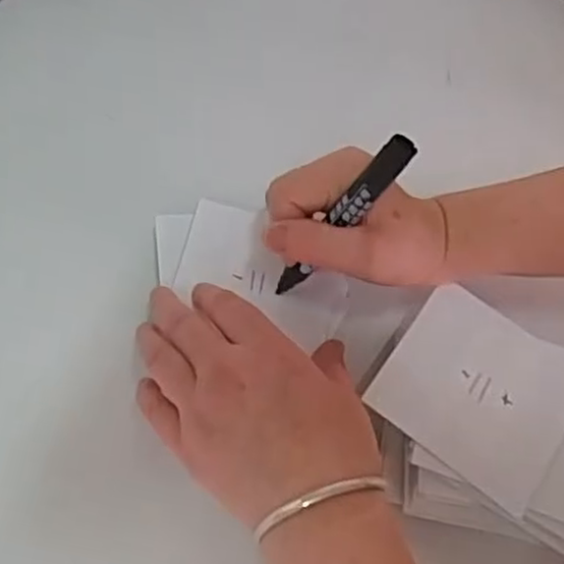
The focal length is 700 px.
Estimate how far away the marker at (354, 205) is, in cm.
35.8
